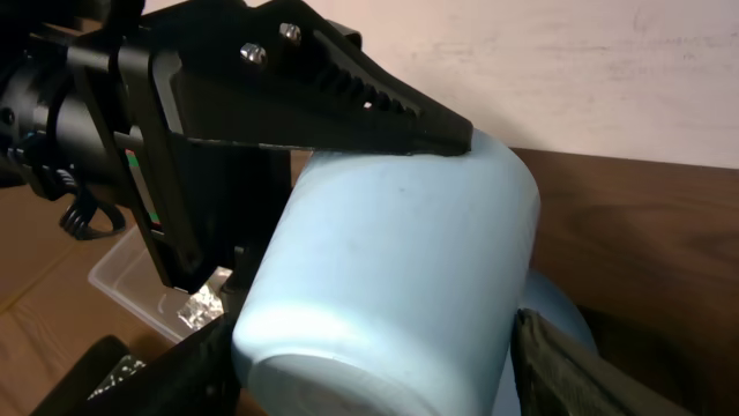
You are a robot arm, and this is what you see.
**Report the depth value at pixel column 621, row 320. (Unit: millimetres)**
Somewhere near 328 millimetres.

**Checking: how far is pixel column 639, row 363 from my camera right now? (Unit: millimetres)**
303 millimetres or so.

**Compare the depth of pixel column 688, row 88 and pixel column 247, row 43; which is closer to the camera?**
Going with pixel column 247, row 43.

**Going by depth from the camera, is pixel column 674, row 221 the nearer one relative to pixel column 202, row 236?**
Nope

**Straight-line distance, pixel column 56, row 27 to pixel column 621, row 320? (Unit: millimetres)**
Looks like 428 millimetres.

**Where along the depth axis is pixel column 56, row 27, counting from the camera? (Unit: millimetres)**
Estimated at 144 millimetres.

